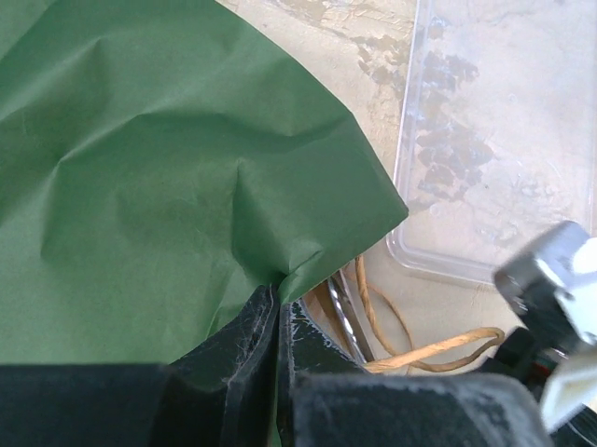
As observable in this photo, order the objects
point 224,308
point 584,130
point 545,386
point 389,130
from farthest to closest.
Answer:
point 584,130 → point 389,130 → point 224,308 → point 545,386

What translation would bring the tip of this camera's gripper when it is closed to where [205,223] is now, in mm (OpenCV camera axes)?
(-52, -26, 108)

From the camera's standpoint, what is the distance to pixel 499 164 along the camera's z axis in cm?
38.5

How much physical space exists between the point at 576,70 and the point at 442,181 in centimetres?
21.7

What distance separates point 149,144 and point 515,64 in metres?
0.367

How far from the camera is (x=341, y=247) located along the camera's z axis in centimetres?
19.6

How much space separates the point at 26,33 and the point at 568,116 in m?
0.486

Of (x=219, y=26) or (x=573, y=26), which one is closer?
(x=219, y=26)

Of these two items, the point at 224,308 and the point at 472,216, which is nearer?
the point at 224,308

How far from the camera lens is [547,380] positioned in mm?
168

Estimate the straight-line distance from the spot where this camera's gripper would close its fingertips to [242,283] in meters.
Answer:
0.100

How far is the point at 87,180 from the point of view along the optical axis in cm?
25.9

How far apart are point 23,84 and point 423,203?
0.314m

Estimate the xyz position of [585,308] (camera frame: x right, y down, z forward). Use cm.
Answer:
(9.6, 2.9, 13.2)

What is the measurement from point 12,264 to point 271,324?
0.220 m

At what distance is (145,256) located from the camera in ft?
0.854

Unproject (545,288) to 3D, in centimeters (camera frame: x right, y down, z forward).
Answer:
(8.6, 2.3, 13.8)

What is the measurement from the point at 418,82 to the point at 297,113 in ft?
0.579

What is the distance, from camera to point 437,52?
386 mm

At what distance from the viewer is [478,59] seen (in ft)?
1.301

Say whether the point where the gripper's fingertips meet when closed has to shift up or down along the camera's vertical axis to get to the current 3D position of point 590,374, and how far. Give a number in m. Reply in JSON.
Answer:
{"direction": "down", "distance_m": 0.030}

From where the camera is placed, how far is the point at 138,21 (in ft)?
0.884

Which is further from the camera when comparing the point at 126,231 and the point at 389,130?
the point at 389,130

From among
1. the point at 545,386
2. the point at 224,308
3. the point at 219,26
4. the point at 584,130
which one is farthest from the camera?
the point at 584,130

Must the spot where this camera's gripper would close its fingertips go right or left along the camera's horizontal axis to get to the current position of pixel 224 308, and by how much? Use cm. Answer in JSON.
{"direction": "left", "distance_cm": 3.9}

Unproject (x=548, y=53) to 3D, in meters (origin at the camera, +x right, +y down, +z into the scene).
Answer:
(0.263, -0.180, 0.420)

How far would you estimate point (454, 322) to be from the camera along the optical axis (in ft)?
1.149
